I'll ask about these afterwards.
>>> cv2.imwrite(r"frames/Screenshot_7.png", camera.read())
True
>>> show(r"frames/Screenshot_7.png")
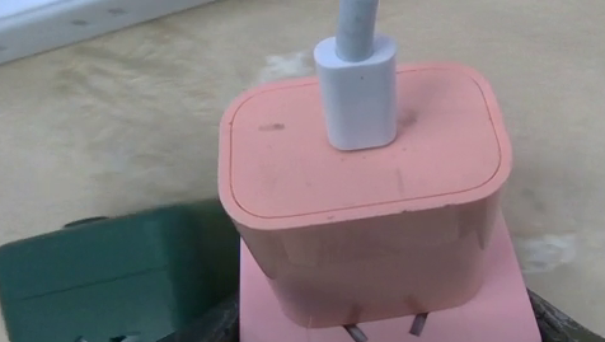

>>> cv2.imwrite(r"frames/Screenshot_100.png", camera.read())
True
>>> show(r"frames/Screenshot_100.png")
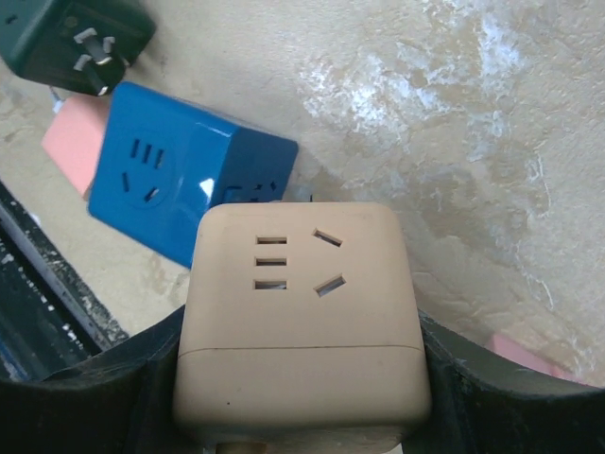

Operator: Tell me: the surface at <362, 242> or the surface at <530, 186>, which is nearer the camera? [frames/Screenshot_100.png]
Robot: the surface at <362, 242>
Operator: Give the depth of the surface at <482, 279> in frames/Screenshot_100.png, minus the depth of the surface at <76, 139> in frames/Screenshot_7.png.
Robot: -0.039 meters
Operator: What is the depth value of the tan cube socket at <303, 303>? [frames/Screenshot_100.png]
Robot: 0.094 meters
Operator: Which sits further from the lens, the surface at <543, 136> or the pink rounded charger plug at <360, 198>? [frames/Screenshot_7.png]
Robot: the surface at <543, 136>
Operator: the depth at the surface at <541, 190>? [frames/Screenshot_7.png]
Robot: 0.170 meters
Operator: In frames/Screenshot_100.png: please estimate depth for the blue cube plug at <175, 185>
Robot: 0.155 meters
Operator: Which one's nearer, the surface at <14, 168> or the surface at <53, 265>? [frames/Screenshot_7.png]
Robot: the surface at <53, 265>
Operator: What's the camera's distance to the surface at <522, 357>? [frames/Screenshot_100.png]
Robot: 0.168 meters
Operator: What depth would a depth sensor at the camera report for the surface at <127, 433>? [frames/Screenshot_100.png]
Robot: 0.066 meters
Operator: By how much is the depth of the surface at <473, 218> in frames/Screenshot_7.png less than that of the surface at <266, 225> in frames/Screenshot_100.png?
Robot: 0.025 meters
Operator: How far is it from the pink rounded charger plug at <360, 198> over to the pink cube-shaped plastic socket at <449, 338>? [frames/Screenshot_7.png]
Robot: 0.039 meters
